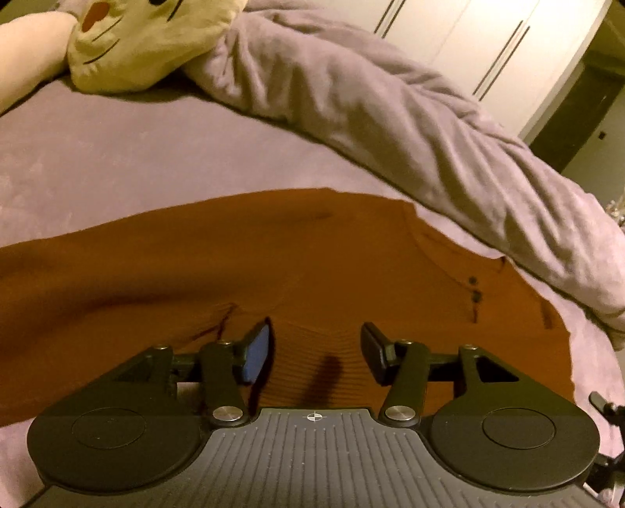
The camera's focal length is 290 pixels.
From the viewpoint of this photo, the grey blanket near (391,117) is 0.346 metres away.
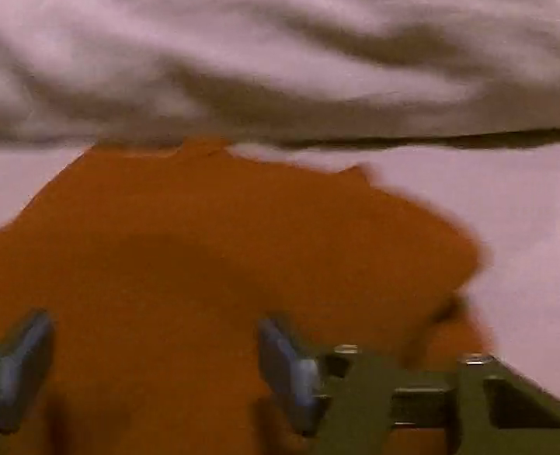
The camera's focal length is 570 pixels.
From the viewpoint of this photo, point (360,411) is 0.082 metres away.
